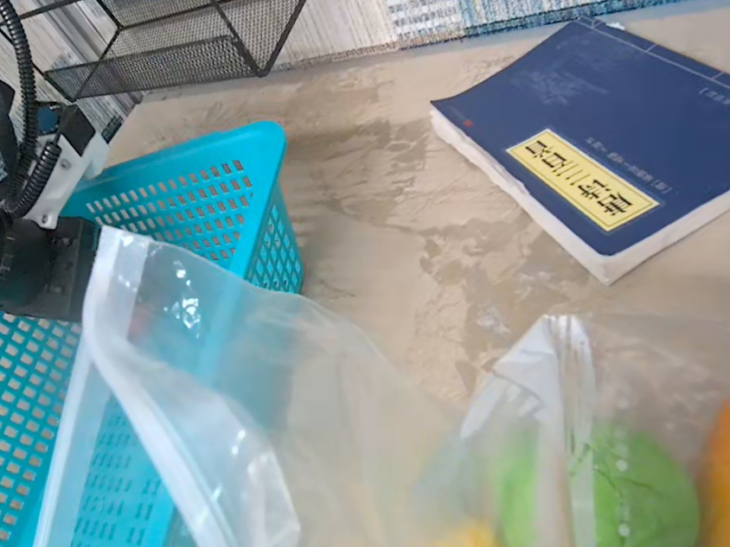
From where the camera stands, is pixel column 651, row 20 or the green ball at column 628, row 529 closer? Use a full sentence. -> Depth-wise, of pixel column 651, row 20 and the green ball at column 628, row 529, the nearer is the green ball at column 628, row 529.
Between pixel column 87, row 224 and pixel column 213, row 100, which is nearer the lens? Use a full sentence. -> In this photo, of pixel column 213, row 100 and pixel column 87, row 224, the one closer to the camera is pixel column 87, row 224.
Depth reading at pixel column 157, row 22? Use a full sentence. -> The camera depth at pixel column 157, row 22 is 66.8 centimeters.
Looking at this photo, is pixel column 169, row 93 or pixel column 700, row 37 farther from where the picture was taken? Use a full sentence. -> Of pixel column 169, row 93 and pixel column 700, row 37, the more distant from the viewpoint is pixel column 169, row 93.
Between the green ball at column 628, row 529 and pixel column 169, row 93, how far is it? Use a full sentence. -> The real-world distance between pixel column 169, row 93 and the green ball at column 628, row 529 is approximately 69.7 centimeters.
